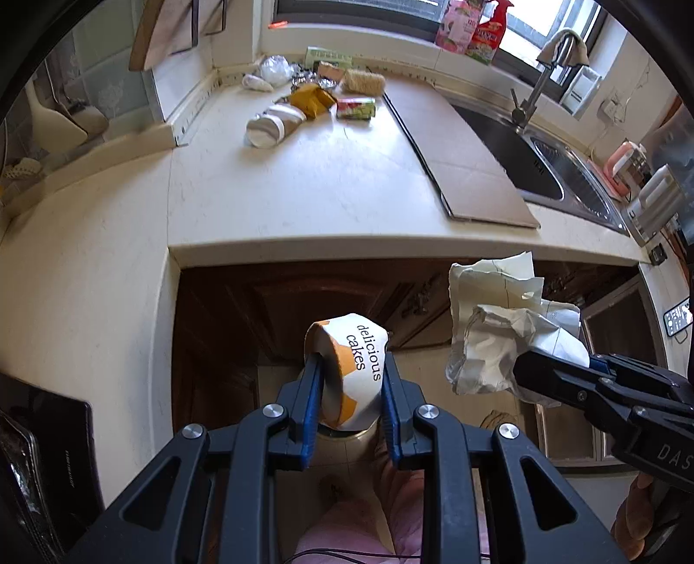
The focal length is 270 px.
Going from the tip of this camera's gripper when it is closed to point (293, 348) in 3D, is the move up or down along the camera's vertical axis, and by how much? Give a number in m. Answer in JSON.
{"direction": "down", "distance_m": 0.102}

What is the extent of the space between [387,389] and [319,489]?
2.979ft

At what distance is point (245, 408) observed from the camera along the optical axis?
0.61 meters

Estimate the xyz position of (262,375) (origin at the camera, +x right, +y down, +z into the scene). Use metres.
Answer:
(-0.283, 0.276, 0.852)

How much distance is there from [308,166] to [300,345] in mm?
455

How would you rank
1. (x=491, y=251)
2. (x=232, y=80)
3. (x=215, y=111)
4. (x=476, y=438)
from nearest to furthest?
1. (x=476, y=438)
2. (x=491, y=251)
3. (x=215, y=111)
4. (x=232, y=80)

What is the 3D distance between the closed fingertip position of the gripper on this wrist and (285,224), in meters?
0.16

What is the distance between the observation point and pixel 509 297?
0.12m

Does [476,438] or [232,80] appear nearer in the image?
[476,438]

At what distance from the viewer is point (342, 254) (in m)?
0.27

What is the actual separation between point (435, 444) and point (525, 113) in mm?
809

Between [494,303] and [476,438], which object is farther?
[494,303]

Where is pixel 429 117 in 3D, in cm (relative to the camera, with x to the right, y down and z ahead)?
(15.1, -31.6, 38.7)

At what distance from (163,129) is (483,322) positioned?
0.42 meters

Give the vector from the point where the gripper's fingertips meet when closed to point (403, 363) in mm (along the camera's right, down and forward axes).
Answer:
(217, 228, 835)

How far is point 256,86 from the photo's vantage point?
36.9cm

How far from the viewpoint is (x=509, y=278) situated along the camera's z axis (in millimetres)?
122

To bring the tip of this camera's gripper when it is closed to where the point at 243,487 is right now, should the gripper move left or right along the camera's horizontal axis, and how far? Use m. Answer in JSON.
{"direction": "left", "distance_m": 0.023}

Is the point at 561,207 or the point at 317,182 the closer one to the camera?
the point at 317,182

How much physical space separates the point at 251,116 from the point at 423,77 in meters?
0.50

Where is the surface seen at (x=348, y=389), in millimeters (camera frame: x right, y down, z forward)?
(1, 35, 94)

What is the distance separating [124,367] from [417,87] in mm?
709

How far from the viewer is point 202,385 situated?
33.9cm

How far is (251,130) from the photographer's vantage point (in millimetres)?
276

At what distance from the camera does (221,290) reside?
335 millimetres

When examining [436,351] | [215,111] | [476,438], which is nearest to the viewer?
[476,438]

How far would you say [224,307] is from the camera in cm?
39.3
